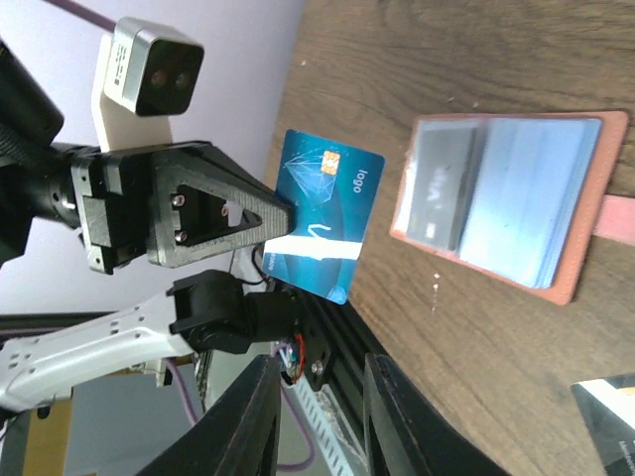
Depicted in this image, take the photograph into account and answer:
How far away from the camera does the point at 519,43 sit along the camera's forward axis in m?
0.248

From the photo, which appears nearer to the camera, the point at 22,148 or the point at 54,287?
the point at 22,148

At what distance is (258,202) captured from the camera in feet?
0.673

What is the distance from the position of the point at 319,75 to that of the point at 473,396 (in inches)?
15.93

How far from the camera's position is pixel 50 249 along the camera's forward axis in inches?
24.56

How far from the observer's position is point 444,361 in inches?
11.40

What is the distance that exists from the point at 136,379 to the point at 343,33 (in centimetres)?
389.4

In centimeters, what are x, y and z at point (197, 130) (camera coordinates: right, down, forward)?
(-19.7, -18.0, 64.6)

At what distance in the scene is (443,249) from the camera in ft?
0.923

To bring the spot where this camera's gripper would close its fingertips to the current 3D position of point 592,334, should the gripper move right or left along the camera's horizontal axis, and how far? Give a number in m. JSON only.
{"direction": "right", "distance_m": 0.144}

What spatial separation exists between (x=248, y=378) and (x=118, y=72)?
0.592 feet

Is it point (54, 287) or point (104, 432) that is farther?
point (104, 432)

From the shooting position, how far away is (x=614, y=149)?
19.4 centimetres

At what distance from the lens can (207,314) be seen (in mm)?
411

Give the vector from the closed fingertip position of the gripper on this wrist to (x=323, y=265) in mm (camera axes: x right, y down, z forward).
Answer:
(3, -20, 114)

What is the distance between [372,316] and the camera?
37.1 cm

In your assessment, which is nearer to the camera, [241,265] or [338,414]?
[338,414]

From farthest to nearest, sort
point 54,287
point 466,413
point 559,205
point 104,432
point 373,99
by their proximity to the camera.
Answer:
point 104,432, point 54,287, point 373,99, point 466,413, point 559,205

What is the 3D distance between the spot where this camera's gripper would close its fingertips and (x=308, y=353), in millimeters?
378

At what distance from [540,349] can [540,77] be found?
0.164 metres

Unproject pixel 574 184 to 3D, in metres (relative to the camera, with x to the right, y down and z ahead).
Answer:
(0.139, -0.028, 0.205)

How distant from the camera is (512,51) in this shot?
25.2 centimetres

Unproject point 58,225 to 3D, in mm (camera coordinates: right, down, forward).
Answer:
(-411, -20, 612)

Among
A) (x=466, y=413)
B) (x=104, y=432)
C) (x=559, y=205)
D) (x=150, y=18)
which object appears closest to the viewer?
(x=559, y=205)

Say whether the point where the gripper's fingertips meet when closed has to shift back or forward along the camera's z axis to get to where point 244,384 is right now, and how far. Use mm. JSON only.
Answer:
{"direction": "back", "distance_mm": 20}

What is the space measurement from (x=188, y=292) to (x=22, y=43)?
40.9cm

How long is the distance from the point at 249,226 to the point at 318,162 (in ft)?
0.179
